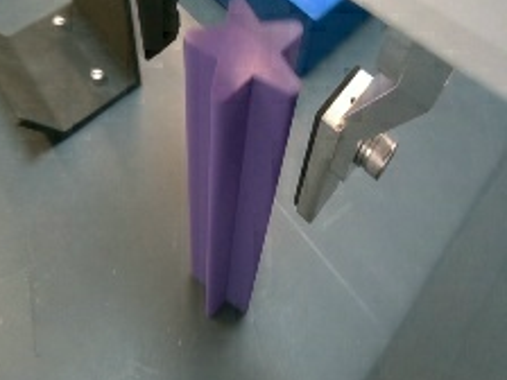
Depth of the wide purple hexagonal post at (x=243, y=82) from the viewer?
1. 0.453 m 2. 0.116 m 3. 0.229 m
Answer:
2
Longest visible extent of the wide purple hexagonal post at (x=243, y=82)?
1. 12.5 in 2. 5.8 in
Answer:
2
